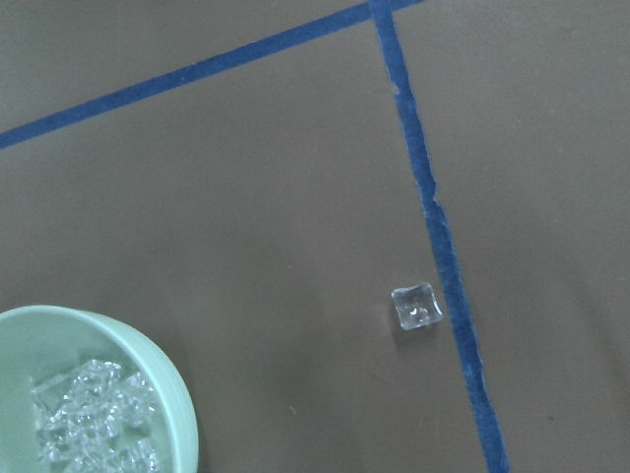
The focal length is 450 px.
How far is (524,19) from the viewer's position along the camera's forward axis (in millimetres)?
219

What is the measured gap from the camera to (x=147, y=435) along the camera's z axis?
243 millimetres

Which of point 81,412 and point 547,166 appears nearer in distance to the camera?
point 547,166

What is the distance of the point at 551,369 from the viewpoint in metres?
0.207

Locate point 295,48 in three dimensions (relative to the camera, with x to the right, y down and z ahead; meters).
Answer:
(-0.011, -0.100, 0.245)

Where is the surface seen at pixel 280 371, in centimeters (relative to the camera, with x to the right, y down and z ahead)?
(-1.9, 7.0, 23.6)

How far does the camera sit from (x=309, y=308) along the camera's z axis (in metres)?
0.234

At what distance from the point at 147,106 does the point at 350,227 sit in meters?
0.139

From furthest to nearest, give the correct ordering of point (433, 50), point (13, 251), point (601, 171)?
point (13, 251) > point (433, 50) > point (601, 171)

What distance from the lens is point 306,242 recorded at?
237 millimetres

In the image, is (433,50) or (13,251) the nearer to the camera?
(433,50)

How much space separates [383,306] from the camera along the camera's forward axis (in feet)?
0.740

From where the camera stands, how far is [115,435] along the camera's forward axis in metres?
0.244

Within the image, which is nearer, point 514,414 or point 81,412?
point 514,414

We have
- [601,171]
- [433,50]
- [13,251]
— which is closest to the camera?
[601,171]

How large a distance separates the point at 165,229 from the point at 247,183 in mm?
54

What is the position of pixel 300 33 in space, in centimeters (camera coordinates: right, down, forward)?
(-0.8, -10.9, 24.5)

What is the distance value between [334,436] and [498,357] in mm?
89

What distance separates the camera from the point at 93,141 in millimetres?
271

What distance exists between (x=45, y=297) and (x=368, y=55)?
23.2 cm

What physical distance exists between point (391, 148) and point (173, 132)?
12.3 cm

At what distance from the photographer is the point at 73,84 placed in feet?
0.909

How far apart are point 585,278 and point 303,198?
13.8cm
